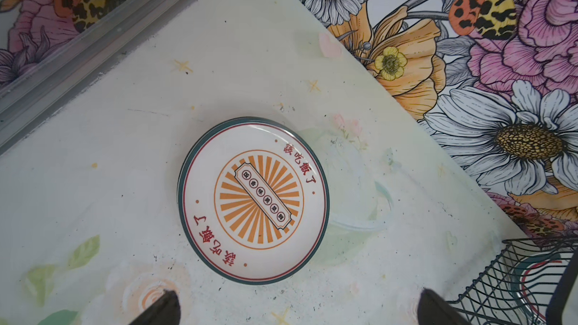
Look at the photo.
**How far off are the gripper fingertips from the sunburst plate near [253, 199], in centimetres? Return JSON.**
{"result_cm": 20.4}

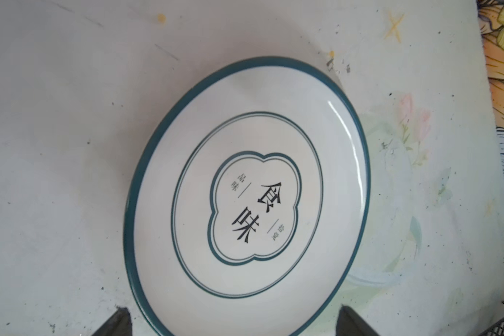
**How far off are the gripper fingertips from the lone plate near [246, 206], in centimetres? Return JSON.**
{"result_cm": 7.6}

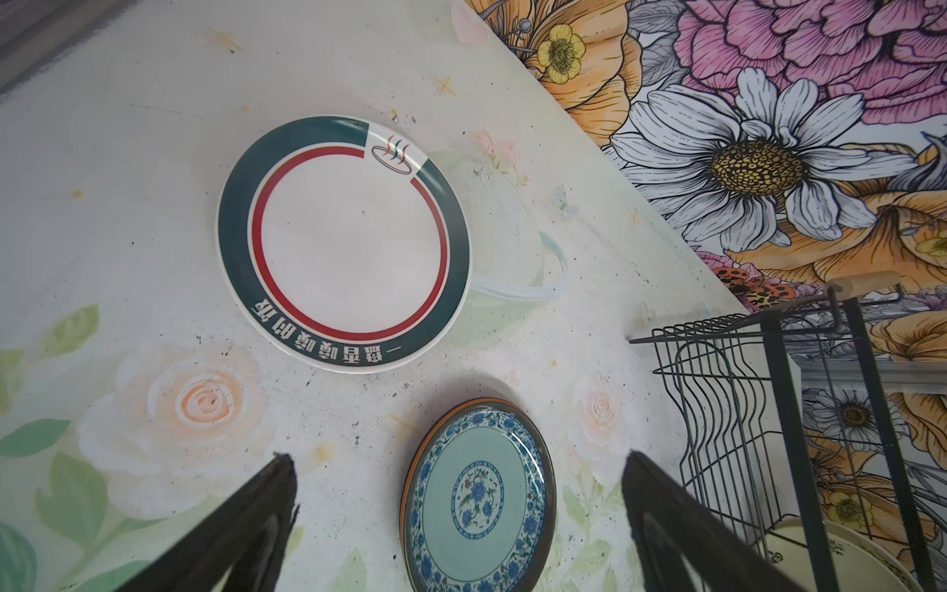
**How far off are the gripper fingertips from the teal patterned plate near [479, 502], in centimetres? Return JSON.**
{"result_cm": 21.8}

